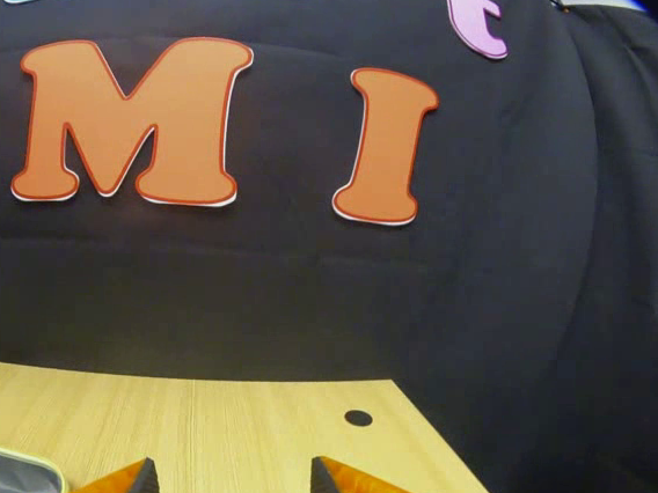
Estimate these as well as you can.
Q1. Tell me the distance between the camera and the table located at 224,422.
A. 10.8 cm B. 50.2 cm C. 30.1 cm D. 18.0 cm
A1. B

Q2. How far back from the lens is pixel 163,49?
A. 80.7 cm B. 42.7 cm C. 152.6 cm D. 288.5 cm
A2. B

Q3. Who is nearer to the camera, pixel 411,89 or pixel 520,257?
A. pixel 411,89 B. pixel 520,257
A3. A

